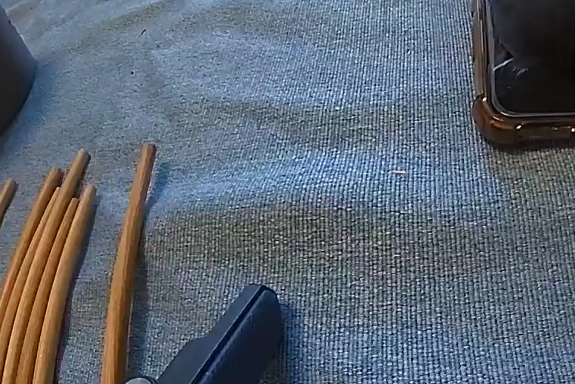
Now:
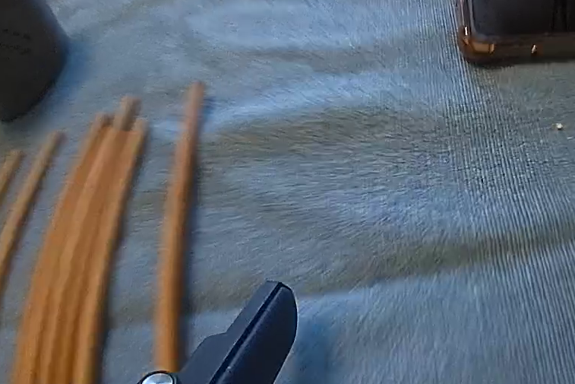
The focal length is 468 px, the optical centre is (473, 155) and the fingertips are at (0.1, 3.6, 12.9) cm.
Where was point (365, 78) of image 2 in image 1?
[351, 157]
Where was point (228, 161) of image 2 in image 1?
[177, 259]
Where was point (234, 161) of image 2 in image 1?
[185, 259]
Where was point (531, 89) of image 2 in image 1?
[566, 185]
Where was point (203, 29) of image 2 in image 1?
[168, 68]
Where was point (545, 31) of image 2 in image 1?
out of view
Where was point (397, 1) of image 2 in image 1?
[399, 47]
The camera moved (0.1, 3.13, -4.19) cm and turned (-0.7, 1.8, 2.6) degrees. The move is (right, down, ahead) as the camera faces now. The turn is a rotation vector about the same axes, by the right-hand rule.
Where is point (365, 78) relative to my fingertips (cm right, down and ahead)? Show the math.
Match in image 1: (351, 157)
Lens distortion: small
With the camera's turn undone = (351, 157) rotated by (0.7, -1.8, -2.6) degrees = (335, 157)
Shift in y = 157 - 78 = 79 px
Pixels from centre = 157 - 155 = 2 px
Depth = (focal length * move down - pixels from centre * move ahead) / shift = (468 * 3.13 - 2 * (-4.19)) / 79 = (1464.84 - (-8.38)) / 79 = 1473.22 / 79 = 18.6 cm
Right of the camera: about -4.4 cm
Down from the camera: about -3.2 cm
From the fingertips = (right, down, depth) - fingertips = (-4.4, -3.2, 18.6) - (0.1, 3.6, 12.9) = (-4.5, -6.8, 5.7) cm
Would closing now pinch that exact spot? no
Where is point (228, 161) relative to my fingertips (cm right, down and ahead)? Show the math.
Match in image 1: (177, 259)
Lens distortion: too large to triangulate
Depth by eye: about 15.7 cm
Right of the camera: about -9.1 cm
Down from the camera: about 0.2 cm
From the fingertips = (right, down, depth) - fingertips = (-9.1, 0.2, 15.7) - (0.1, 3.6, 12.9) = (-9.2, -3.4, 2.8) cm
Would closing now pinch that exact spot? no
